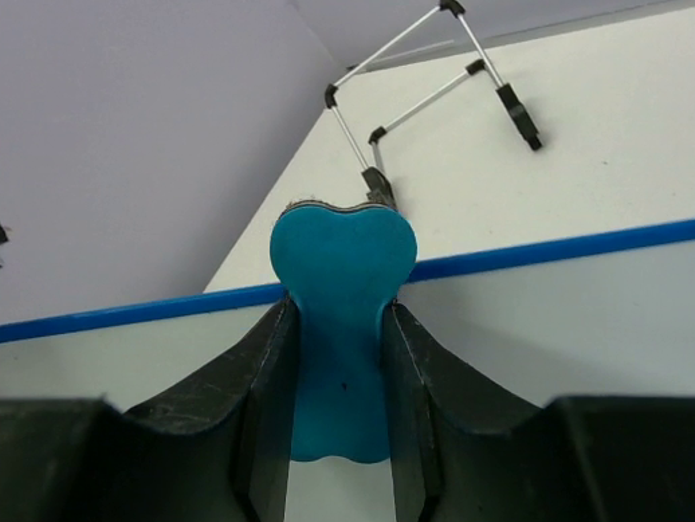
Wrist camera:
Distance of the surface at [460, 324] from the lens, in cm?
17.1 cm.
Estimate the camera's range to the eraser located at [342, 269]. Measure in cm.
13.4 cm.
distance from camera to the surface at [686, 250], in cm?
16.4 cm.
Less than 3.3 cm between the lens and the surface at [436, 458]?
No.
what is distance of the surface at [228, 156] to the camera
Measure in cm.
72.8 cm.
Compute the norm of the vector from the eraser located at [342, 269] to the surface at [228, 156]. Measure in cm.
63.4 cm.
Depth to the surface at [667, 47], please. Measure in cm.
41.7 cm.
